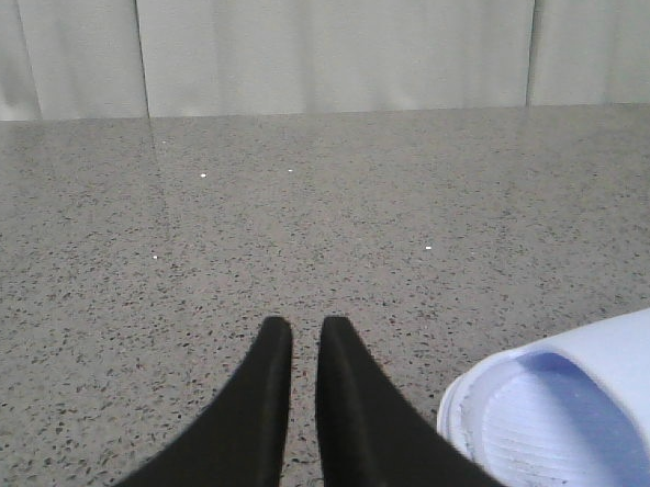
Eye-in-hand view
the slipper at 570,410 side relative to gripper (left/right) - Right
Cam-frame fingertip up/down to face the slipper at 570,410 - Down
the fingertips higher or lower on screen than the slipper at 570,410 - Higher
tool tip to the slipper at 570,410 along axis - 5 centimeters
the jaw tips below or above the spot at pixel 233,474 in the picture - Above
